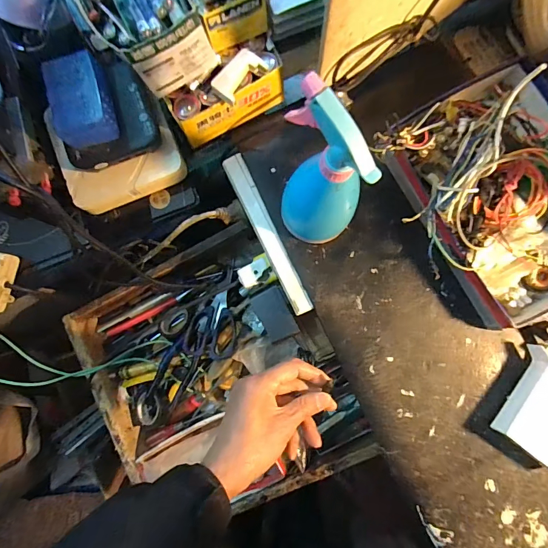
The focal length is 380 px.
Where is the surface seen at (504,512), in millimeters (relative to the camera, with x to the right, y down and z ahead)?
(263, 272, 429)

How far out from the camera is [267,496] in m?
0.541

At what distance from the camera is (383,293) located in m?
0.464

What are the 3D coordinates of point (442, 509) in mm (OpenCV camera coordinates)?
(195, 272, 434)

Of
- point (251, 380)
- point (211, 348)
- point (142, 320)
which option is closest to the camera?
point (251, 380)

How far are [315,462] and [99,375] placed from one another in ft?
1.193

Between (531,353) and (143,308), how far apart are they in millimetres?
571

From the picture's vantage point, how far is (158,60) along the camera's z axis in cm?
36.3

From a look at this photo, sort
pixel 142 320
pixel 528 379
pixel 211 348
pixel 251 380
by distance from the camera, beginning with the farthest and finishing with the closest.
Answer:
pixel 142 320
pixel 211 348
pixel 528 379
pixel 251 380

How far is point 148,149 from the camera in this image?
43.9cm

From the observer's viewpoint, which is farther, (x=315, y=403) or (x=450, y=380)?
(x=450, y=380)

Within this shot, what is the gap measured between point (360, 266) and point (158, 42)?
1.045 ft

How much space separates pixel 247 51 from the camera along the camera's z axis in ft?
1.389

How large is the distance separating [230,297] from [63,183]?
0.946 ft

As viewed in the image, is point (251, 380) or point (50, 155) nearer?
point (251, 380)

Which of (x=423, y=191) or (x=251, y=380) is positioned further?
(x=423, y=191)

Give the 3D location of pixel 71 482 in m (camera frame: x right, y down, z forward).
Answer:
(-0.527, 0.545, 0.982)

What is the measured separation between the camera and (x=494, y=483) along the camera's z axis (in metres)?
0.433

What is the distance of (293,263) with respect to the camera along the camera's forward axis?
0.465 m

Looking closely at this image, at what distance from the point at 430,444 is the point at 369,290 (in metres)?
0.193

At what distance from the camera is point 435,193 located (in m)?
0.418

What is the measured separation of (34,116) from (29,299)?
0.436 meters

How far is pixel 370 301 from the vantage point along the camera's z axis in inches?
18.18
